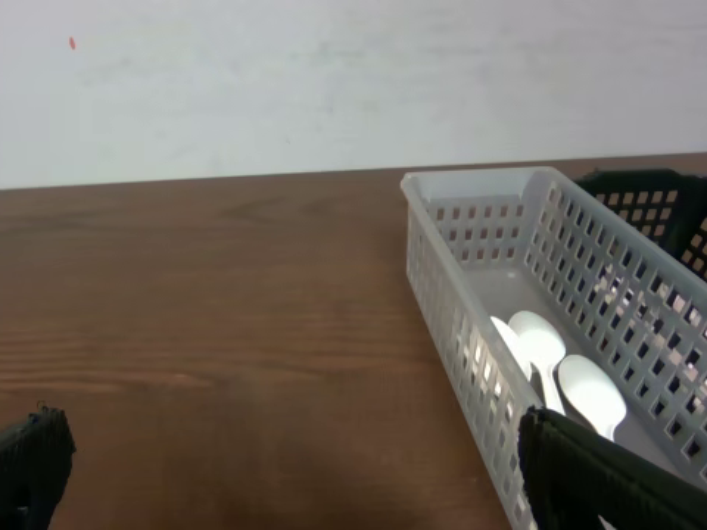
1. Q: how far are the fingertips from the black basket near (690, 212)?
About 0.433 metres
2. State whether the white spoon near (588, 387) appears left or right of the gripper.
Right
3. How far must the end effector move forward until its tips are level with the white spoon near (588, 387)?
About 0.160 metres
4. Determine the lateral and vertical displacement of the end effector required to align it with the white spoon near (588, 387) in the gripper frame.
0.186 metres right, then 0.125 metres down
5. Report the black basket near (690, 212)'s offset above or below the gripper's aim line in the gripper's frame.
0.056 metres down
